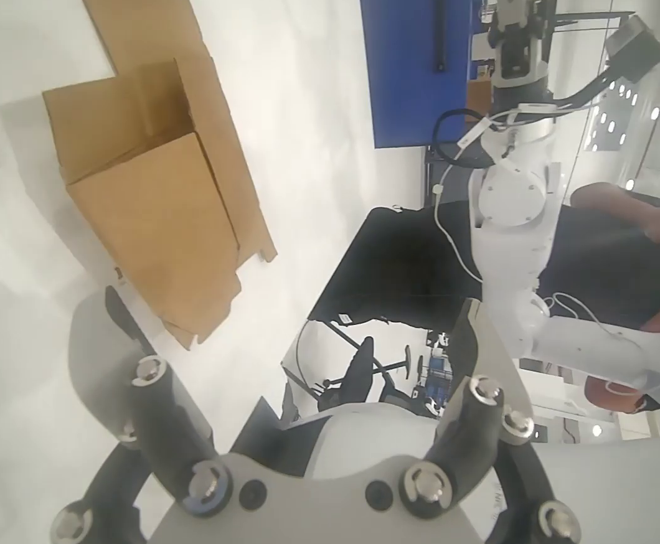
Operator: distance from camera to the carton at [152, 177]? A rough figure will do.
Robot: 15 cm
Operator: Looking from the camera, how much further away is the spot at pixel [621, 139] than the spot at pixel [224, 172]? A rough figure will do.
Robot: 429 cm
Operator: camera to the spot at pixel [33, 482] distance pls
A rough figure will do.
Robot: 14 cm
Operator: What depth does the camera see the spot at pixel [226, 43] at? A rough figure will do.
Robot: 23 cm
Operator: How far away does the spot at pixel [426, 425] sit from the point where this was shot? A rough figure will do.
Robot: 40 cm
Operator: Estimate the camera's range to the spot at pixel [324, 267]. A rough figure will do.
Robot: 45 cm
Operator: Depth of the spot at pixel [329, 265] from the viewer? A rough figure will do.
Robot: 46 cm
